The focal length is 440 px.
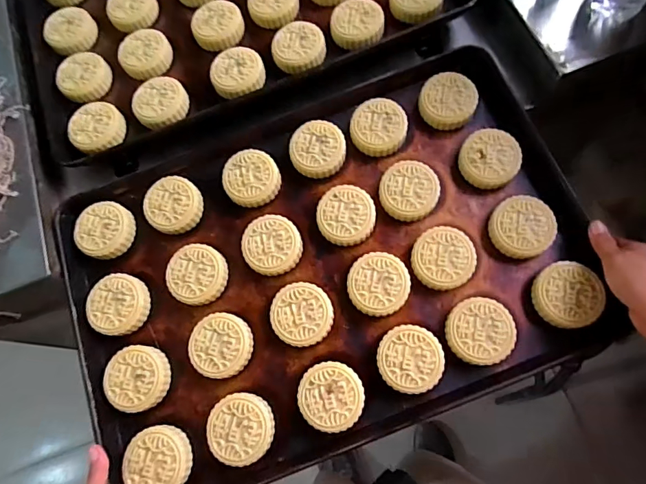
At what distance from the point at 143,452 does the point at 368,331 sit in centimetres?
27.6

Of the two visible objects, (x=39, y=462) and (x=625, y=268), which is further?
(x=39, y=462)

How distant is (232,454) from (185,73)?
49.6 cm

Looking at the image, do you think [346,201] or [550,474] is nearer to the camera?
[346,201]

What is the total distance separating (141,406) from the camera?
48.6 cm

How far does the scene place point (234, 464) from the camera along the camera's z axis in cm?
46.0

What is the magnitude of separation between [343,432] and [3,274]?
17.36 inches

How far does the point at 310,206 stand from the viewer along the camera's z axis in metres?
0.56

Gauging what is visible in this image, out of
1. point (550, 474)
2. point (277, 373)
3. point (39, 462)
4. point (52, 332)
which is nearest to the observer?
point (277, 373)

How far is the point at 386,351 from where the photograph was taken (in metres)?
0.48

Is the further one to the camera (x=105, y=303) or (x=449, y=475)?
(x=449, y=475)

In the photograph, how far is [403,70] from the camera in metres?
0.59

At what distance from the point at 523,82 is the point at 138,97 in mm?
512

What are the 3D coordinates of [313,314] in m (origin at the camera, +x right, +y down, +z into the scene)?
(-0.010, 0.082, 0.495)

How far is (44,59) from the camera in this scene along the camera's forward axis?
63.5cm

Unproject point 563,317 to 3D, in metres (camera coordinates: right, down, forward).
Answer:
(0.261, 0.082, 0.473)

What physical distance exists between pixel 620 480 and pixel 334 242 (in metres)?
1.18

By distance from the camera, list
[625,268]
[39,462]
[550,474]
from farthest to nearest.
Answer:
[39,462], [550,474], [625,268]

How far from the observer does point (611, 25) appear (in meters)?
0.53

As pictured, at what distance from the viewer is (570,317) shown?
471 millimetres

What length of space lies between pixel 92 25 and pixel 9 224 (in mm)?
329

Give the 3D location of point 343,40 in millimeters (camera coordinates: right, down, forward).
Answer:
(28, -270, 584)

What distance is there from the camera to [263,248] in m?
0.52
